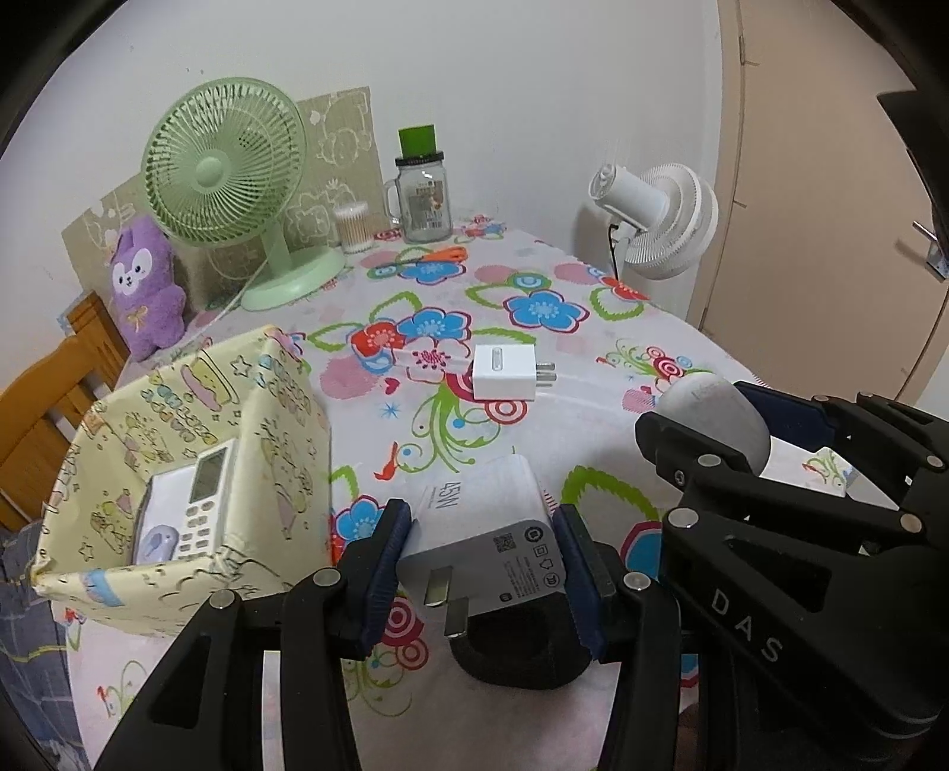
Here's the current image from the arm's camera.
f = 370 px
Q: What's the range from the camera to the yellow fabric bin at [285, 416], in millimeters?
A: It's roughly 171mm from the lens.
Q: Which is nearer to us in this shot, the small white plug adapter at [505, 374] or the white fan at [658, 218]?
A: That would be the small white plug adapter.
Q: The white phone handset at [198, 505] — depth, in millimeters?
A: It's 185mm away.
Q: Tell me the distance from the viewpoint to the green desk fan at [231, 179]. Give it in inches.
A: Maybe 10.3in.
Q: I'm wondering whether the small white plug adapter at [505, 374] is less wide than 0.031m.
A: No.
